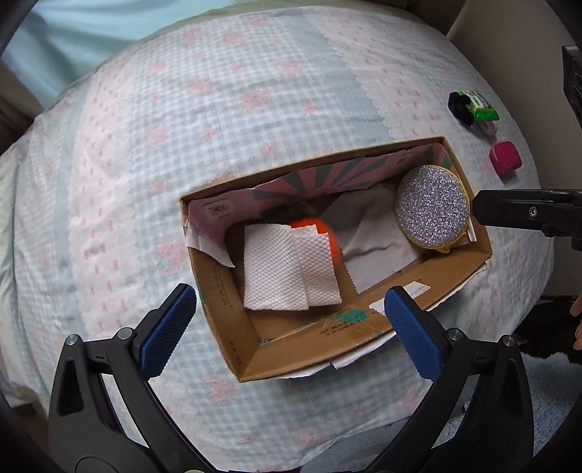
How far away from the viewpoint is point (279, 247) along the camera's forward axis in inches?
9.03

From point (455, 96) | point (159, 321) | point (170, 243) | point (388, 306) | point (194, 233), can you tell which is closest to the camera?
point (159, 321)

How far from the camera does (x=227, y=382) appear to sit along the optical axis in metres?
0.237

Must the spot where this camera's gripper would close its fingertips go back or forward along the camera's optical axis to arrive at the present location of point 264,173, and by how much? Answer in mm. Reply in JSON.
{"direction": "forward", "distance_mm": 69}

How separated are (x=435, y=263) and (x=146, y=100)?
0.559m

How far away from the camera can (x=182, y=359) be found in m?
0.238

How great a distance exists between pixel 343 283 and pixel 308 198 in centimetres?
11.8

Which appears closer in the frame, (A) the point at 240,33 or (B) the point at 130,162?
(B) the point at 130,162

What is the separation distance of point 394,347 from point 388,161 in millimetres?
251

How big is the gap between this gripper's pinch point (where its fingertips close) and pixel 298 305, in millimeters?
116

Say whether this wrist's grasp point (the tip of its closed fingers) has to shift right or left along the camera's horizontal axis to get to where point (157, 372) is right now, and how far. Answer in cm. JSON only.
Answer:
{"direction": "left", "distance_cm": 5.4}

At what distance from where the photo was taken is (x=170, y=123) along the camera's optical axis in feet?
1.009

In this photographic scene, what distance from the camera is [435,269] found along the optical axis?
0.780 ft

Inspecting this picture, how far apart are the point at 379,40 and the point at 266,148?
43.0 cm

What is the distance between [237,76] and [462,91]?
0.544 m

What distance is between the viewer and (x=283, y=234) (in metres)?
0.220

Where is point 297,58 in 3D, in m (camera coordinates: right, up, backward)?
(0.011, 0.316, -0.348)

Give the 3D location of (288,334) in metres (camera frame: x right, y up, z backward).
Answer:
(-0.004, -0.131, -0.241)

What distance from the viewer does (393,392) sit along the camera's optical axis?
240 mm

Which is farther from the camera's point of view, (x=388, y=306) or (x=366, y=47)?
(x=366, y=47)

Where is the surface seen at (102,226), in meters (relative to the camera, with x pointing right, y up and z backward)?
(-0.309, -0.005, -0.268)

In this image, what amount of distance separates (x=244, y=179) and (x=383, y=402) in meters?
0.360

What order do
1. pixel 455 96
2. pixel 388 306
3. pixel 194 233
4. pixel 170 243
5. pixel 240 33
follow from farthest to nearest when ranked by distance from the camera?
pixel 240 33
pixel 455 96
pixel 170 243
pixel 194 233
pixel 388 306

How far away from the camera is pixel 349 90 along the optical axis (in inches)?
13.40

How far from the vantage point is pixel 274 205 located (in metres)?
0.257

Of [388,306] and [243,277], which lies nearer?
[388,306]

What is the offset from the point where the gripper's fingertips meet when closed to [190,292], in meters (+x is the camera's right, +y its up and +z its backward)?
(-0.053, -0.002, 0.025)
